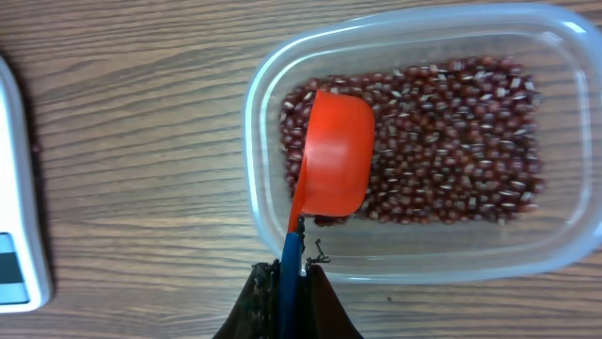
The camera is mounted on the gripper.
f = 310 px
gripper-frame vertical shift to the scale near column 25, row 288 ... 10 cm down
end effector to the scale axial ... 9 cm
the scale horizontal offset from tool tip ... 20 cm left
the bowl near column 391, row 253 along-axis distance ahead of gripper ... 9 cm
